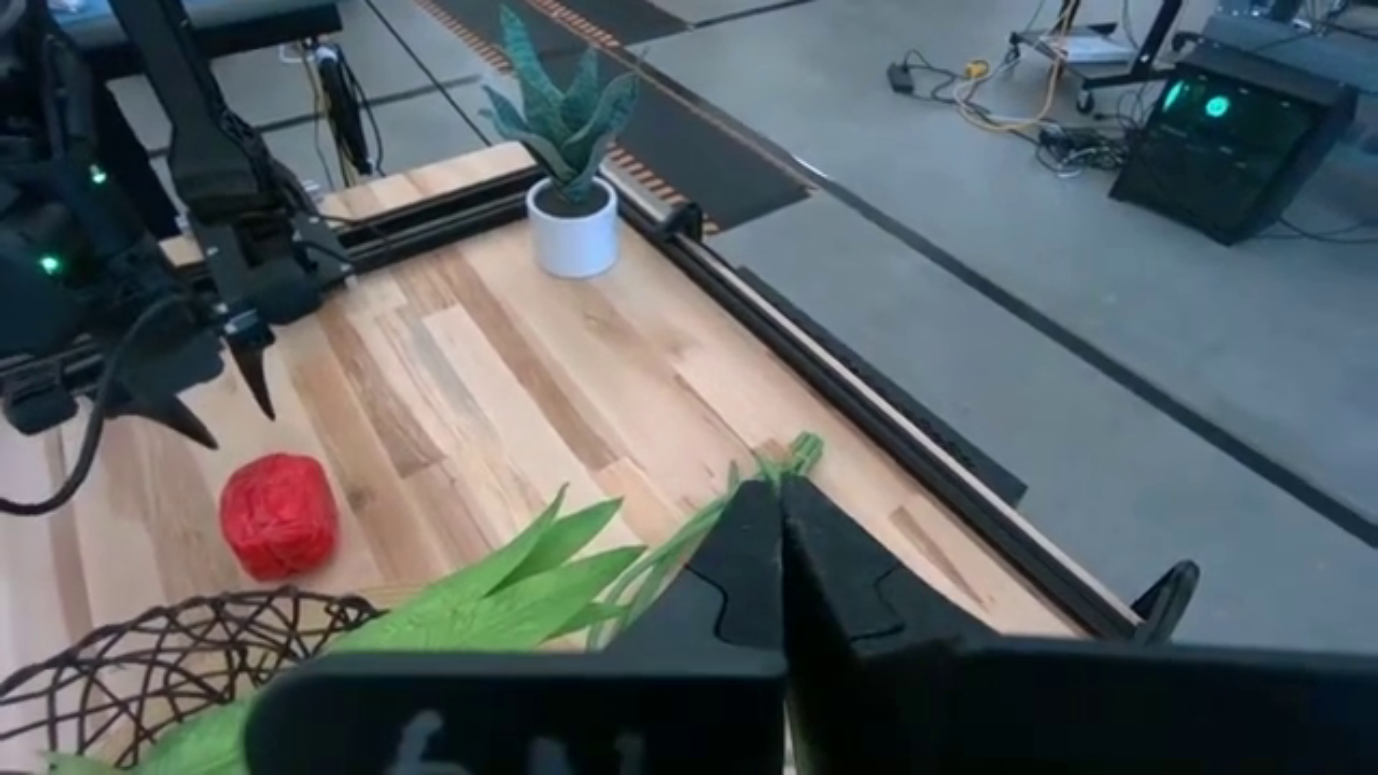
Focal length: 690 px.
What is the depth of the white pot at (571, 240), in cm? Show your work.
Real size ~ 9.1 cm
Edges: (532, 228), (616, 228)
Size in pixels = 616 - 532 = 84 px
Depth = focal length * real size / size in pixels = 690 * 9.1 / 84 = 74.8 cm
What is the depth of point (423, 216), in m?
0.835
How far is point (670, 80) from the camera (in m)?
3.290
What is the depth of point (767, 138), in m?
2.934
